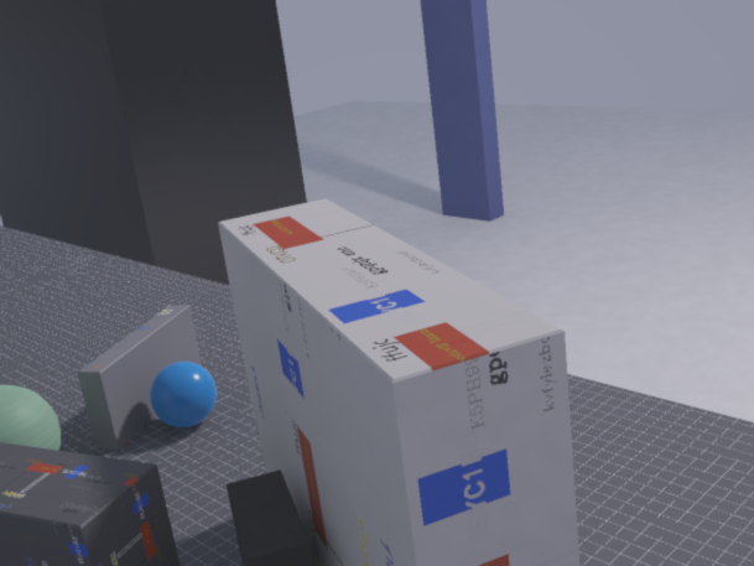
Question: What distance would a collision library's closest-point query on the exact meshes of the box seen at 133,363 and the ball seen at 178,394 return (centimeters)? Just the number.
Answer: 0.9

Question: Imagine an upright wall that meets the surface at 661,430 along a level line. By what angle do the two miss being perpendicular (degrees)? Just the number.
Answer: 0

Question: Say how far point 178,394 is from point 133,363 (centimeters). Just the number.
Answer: 4.4

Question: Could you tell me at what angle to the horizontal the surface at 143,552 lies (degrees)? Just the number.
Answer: 90

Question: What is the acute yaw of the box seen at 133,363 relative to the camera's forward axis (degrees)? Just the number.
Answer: 21

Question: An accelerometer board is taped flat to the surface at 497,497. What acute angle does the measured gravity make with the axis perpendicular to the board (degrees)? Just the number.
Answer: 90

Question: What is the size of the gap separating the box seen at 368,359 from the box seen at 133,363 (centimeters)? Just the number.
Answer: 13.8

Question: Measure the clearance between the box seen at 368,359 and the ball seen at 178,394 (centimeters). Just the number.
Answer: 10.9

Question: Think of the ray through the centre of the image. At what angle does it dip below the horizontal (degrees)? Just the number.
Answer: 19

